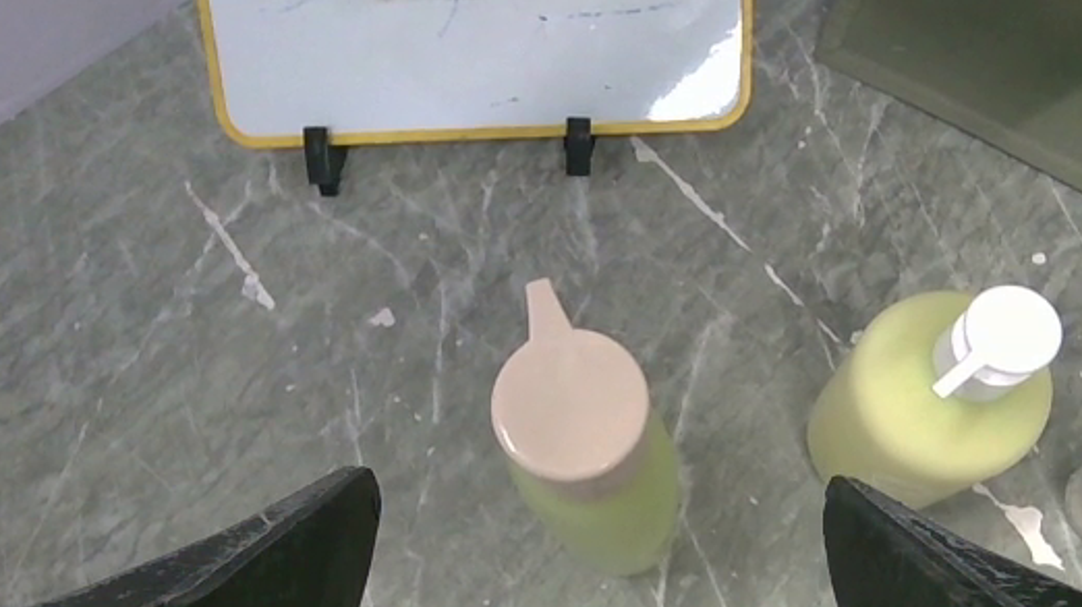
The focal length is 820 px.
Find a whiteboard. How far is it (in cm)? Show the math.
Position in the image: (374, 13)
Endpoints: (202, 17), (751, 17)
Size in the image = 751 − 202 = 549 px
Real size ≈ 29.9 cm
Distance = focal length × real size / size in the image = 820 × 29.9 / 549 = 44.7 cm
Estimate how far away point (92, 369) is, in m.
0.454
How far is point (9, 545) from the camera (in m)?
0.428
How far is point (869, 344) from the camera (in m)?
0.316
